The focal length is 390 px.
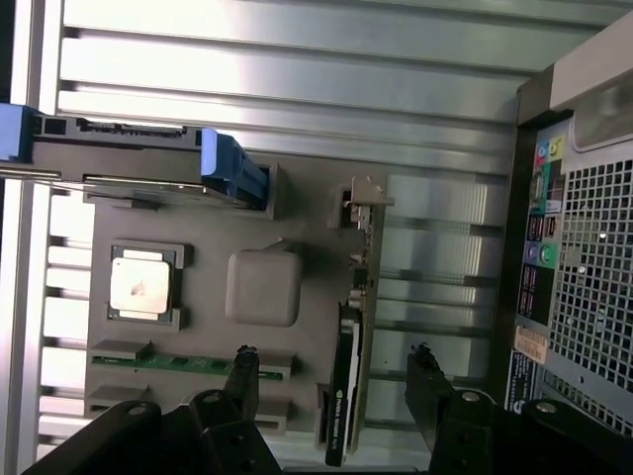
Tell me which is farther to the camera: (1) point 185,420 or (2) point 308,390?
(2) point 308,390

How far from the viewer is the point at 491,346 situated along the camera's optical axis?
288 millimetres

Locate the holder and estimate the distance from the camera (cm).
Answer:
(298, 228), 29.3 cm

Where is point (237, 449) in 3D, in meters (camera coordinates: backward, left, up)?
(-0.078, 0.016, -0.042)

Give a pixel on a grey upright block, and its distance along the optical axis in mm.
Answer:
(262, 287), 154 mm

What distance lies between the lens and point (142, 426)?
0.288ft

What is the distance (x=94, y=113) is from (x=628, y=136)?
1.143 feet

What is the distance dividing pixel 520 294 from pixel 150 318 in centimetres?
26.9

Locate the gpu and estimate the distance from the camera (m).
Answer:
[348,337], 0.220 m

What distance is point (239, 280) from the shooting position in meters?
0.15

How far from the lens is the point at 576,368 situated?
0.708 ft

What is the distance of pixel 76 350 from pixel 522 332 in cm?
33.6

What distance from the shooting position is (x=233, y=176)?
0.490 ft

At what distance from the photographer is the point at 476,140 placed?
11.60 inches

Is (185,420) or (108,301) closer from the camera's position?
(185,420)

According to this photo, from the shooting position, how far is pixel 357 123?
0.968ft

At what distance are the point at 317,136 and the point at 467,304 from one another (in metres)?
0.17

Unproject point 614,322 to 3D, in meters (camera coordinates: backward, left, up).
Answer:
(-0.191, -0.148, -0.040)

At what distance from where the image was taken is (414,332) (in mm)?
301

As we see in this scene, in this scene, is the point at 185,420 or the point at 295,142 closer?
the point at 185,420
